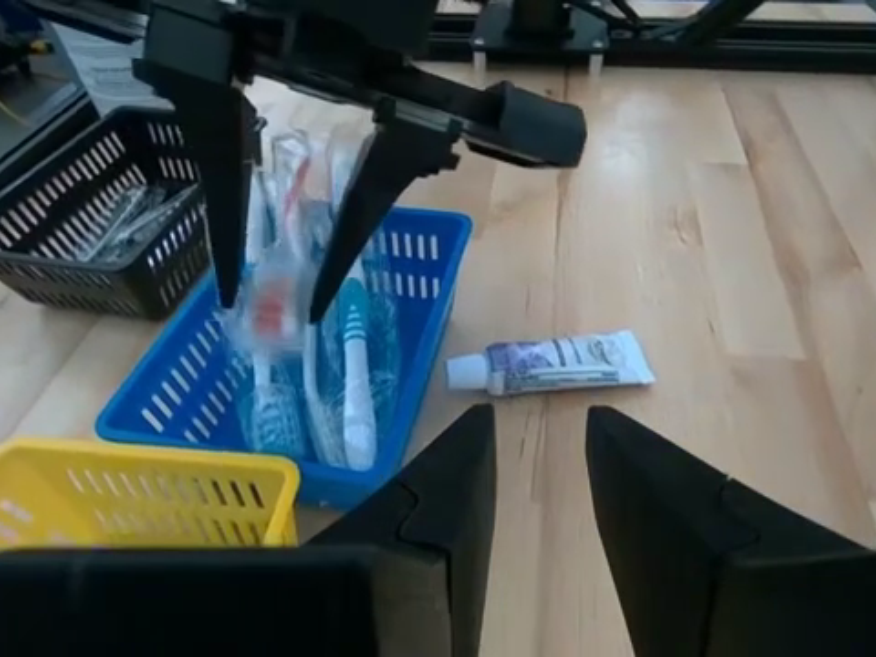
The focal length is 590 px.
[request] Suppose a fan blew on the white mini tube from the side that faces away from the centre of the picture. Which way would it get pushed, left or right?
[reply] left
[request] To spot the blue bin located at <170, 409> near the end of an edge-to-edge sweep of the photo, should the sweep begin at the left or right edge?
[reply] right
